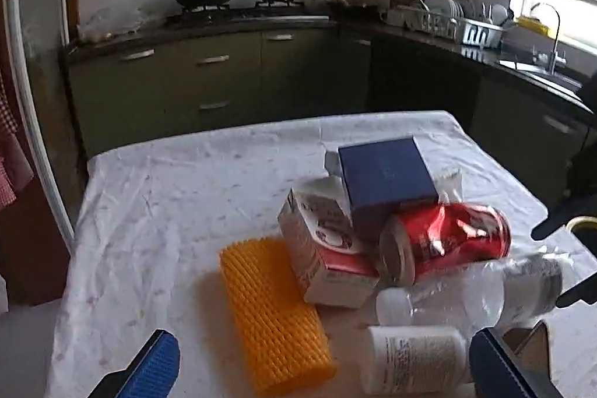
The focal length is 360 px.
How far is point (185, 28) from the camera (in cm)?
130.6
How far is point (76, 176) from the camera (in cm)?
118.5
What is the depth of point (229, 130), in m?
0.504
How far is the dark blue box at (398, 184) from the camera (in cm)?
32.2
